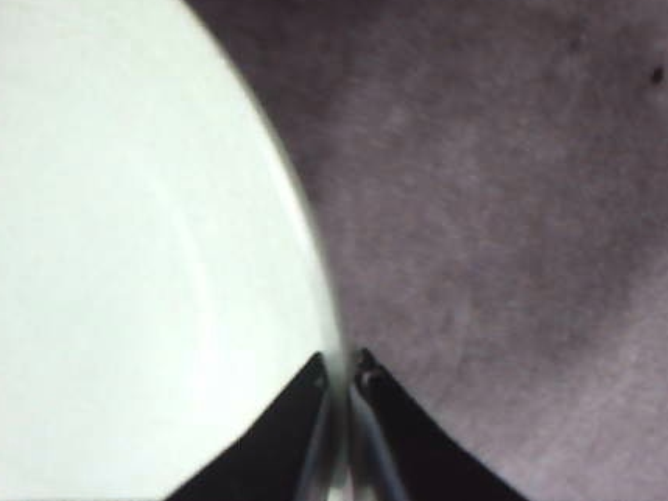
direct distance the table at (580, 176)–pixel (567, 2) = 5 cm
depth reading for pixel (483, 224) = 22 cm
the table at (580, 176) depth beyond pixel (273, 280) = 5 cm
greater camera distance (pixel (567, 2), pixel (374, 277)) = pixel (374, 277)
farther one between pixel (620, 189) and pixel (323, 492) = pixel (620, 189)
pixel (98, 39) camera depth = 15 cm
